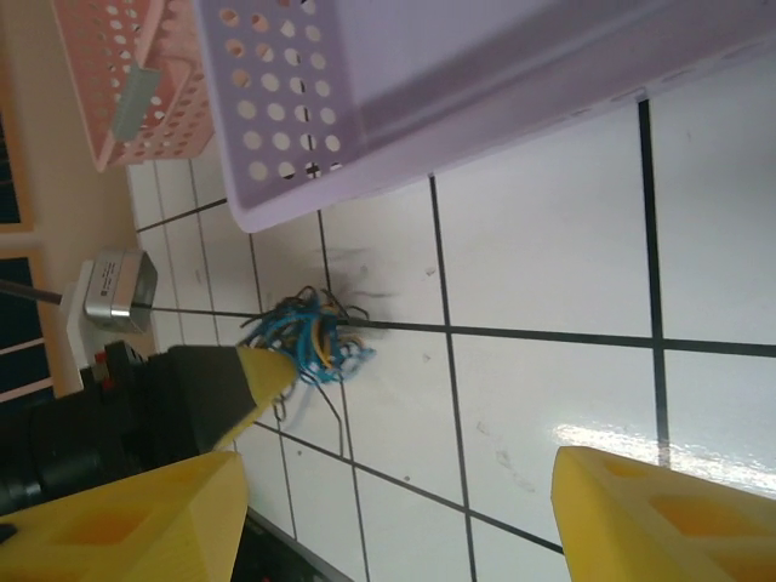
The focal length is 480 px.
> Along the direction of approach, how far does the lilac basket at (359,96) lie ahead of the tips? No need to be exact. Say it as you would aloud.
Twenty-one centimetres
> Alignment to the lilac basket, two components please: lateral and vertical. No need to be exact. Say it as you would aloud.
Left: two centimetres, up: five centimetres
